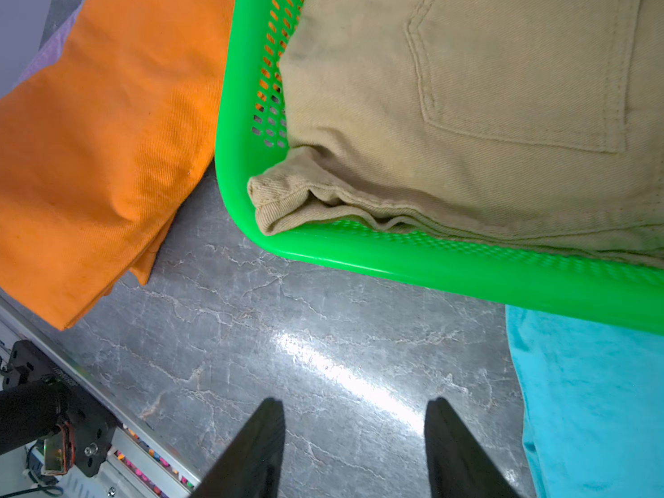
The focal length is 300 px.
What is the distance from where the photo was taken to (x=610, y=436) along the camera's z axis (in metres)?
0.165

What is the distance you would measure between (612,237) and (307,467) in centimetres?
27.9

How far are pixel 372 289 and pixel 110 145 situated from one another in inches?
10.83

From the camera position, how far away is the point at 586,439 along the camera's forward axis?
169 mm

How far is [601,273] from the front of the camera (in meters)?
0.135

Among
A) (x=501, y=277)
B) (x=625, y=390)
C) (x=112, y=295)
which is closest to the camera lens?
(x=501, y=277)

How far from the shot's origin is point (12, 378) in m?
0.411

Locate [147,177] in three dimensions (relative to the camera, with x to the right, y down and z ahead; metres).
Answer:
(-0.166, -0.060, 0.282)

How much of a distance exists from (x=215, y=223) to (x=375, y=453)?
0.806 ft

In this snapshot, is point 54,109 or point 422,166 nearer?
point 422,166

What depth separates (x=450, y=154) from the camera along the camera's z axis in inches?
7.46

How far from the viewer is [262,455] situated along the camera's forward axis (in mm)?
72

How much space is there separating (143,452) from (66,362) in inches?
5.98

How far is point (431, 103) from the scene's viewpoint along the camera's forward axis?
0.189 m

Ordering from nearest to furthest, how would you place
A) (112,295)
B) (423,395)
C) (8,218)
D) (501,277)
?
1. (501,277)
2. (423,395)
3. (8,218)
4. (112,295)

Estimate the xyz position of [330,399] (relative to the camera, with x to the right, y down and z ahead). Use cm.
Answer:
(-0.1, 12.1, 26.1)

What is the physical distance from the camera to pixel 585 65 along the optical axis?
0.163m

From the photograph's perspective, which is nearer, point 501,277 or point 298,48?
point 501,277

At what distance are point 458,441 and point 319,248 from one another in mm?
108

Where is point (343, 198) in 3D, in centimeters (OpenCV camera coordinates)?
(0.8, -3.0, 18.9)

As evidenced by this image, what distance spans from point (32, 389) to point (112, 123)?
30.8 centimetres

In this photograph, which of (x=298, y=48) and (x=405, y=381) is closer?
(x=298, y=48)

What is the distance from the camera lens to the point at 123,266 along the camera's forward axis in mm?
291
